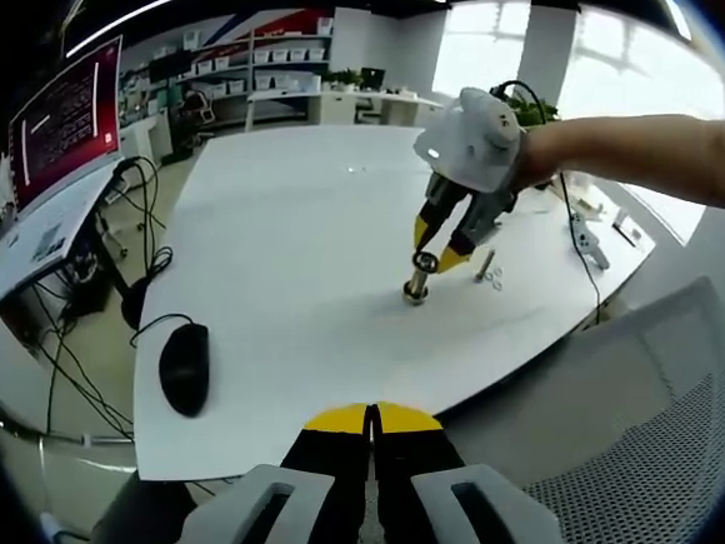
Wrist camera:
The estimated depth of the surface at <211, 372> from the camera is 25 cm.
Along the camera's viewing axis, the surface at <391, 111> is 342 cm out.
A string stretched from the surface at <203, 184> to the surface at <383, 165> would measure 50 cm.
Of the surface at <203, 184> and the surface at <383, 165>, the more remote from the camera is the surface at <383, 165>.
